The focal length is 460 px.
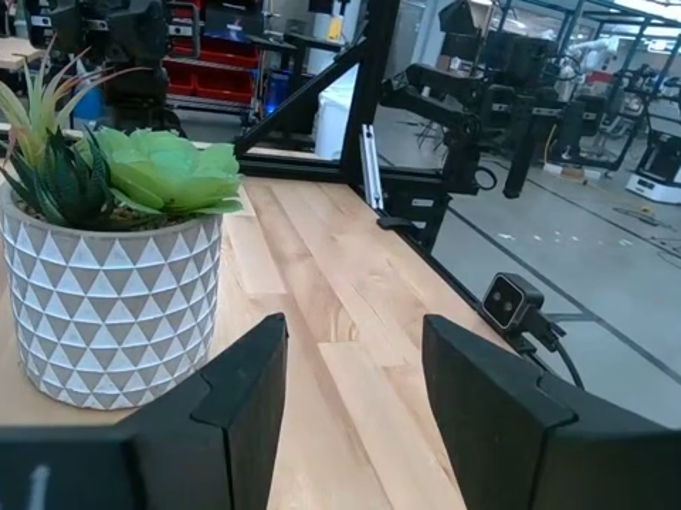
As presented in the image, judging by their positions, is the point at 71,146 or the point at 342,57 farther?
the point at 342,57

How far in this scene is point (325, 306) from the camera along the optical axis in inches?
17.74

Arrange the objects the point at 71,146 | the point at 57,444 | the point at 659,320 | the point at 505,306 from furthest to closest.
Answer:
the point at 659,320, the point at 505,306, the point at 71,146, the point at 57,444

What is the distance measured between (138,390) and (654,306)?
3.17 m

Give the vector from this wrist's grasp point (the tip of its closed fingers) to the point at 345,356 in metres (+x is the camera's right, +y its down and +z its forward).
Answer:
(0.000, 0.065, 0.278)

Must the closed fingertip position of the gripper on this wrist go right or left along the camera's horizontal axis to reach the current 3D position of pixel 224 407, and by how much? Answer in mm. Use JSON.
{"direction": "left", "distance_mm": 20}

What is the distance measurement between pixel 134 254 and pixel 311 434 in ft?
0.54

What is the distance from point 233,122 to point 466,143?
4.23 meters

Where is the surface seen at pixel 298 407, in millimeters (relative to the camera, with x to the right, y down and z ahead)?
(-30, 109, 325)

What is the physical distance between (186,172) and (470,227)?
10.519 ft

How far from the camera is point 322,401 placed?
335 millimetres

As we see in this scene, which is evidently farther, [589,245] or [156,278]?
[589,245]

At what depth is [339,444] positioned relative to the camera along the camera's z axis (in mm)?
303

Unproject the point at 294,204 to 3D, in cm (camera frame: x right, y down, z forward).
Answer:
(-7.0, -7.5, 68.5)

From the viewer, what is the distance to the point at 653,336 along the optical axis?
2407 millimetres

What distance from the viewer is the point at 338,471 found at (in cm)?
28.5

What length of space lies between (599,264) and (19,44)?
11.695 ft

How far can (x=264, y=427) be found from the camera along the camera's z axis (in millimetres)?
79

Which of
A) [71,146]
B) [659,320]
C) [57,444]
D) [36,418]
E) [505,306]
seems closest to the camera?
[57,444]

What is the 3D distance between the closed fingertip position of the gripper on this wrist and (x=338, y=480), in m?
0.21

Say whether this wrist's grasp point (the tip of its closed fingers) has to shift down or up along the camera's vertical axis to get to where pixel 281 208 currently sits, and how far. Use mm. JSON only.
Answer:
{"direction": "up", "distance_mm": 86}

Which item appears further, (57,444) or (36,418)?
(36,418)

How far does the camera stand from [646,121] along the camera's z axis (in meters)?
3.74

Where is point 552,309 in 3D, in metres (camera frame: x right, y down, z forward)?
(1.095, 0.284, 2.429)

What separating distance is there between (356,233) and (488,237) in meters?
2.73

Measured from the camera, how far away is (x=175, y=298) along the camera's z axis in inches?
10.54

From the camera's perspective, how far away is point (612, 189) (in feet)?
13.58
